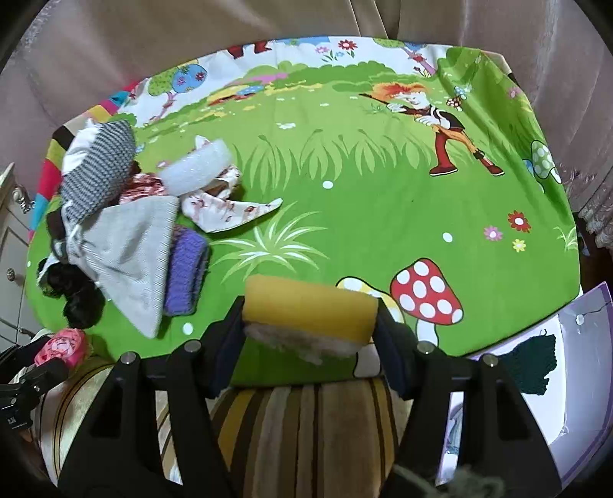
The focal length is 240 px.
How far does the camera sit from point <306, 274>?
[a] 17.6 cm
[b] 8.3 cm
a
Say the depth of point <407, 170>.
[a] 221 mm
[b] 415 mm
a
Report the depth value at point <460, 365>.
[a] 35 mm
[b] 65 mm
b
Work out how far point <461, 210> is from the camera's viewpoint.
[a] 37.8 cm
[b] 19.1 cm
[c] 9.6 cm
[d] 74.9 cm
b
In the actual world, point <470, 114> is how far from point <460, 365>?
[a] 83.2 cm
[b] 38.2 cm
b
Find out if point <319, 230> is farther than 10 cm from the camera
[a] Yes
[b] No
a
